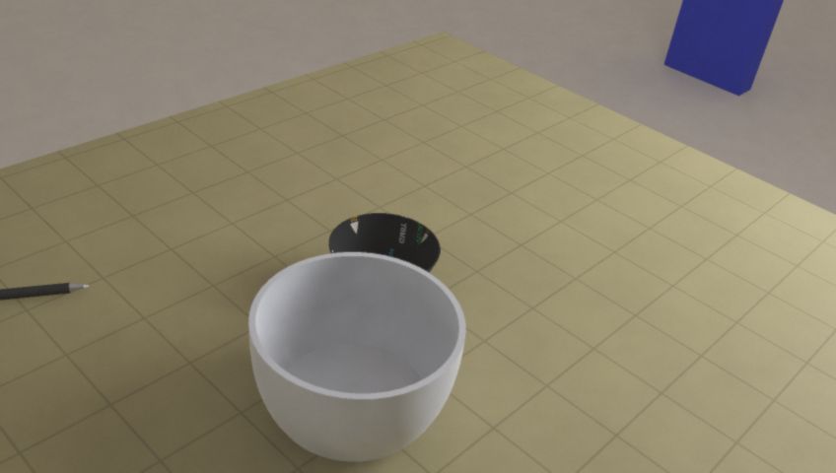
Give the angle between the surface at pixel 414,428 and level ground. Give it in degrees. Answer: about 79 degrees
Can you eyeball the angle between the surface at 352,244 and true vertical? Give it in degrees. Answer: about 30 degrees
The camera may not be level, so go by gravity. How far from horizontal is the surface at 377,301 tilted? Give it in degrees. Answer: about 81 degrees
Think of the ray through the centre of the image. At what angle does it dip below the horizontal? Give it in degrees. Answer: about 36 degrees
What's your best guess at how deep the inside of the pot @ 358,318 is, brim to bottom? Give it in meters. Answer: about 0.06 m
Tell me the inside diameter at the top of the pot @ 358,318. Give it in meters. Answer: about 0.12 m
